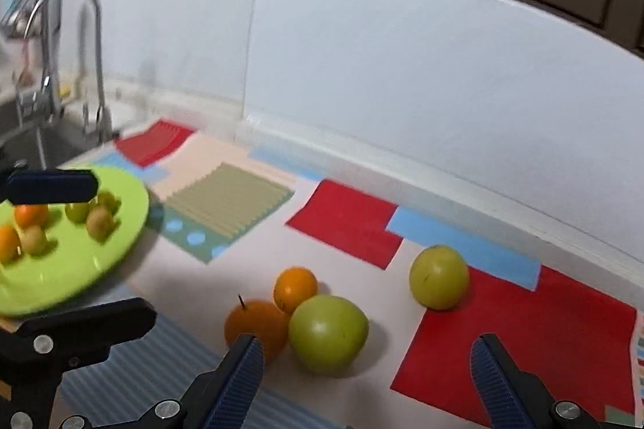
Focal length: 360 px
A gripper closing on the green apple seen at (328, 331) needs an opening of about 4.5 centimeters.
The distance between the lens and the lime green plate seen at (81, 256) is 23.1 centimeters.
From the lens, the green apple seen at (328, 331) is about 19.6 centimeters away.
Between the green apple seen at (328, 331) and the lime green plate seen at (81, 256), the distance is 22.8 centimeters.
